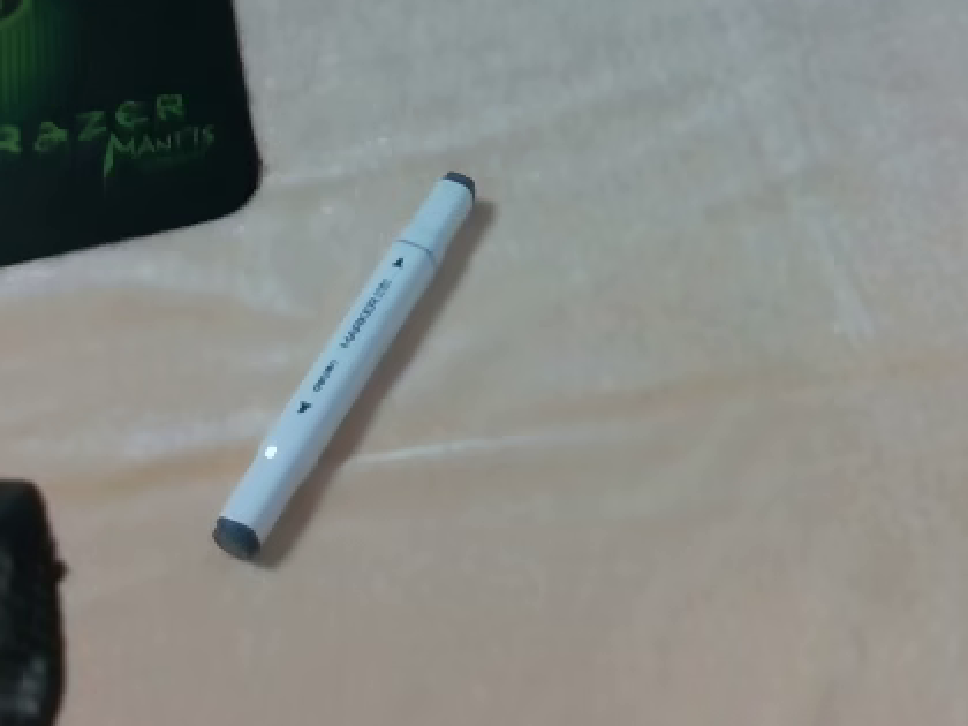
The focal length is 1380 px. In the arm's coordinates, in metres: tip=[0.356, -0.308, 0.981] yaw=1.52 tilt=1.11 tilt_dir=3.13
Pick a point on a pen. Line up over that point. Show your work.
Pen: pixel (291, 450)
Going straight down, the gripper lands: below the picture
Error right in the picture ≈ -0.095 m
Error up in the picture ≈ 0.162 m
Picture right, in the arm's axes = (cos(yaw), sin(yaw)) = (cos(1.52), sin(1.52)) = (0.051, 0.999)
Picture up, in the arm's axes = (-sin(yaw), cos(yaw)) = (-0.999, 0.051)
Move = error right * picture right + error up * picture up = -0.095 * (0.051, 0.999) + 0.162 * (-0.999, 0.051) = (-0.167, -0.087) m
Goal = tip + move = (0.356, -0.308) + (-0.167, -0.087) = (0.189, -0.395) m
Length of the move = sqrt((-0.167)^2 + (-0.087)^2) = 0.188 m
Lined up before the move (within 0.02 m)? 0.188 >= 0.02, so no
